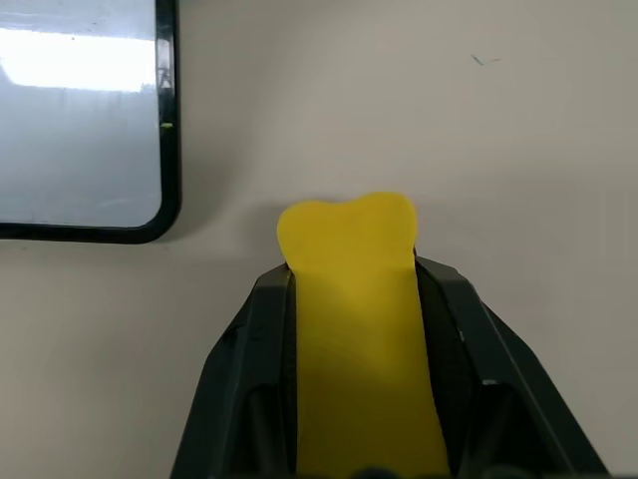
I want to know how far the yellow eraser at 353,299 is from the camera. (in meters) Leave out the unit. 0.086
What's the distance to the surface at 500,439 from the camera position? (in meters) Leave out the unit. 0.062
Estimate the true distance between the surface at 387,398 and the yellow eraser at 353,299. (in meters) Leave out the unit. 0.021
